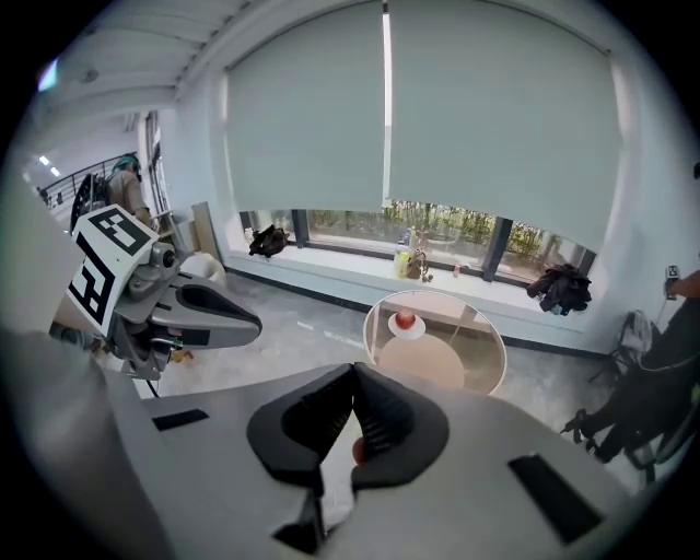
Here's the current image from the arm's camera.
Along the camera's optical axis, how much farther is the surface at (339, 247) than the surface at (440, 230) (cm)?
roughly 31 cm
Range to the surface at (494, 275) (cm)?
roughly 110 cm
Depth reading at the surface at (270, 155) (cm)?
roughly 125 cm
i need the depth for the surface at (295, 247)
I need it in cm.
roughly 173 cm
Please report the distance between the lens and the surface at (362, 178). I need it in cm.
roughly 111 cm
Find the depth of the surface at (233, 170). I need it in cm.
roughly 148 cm
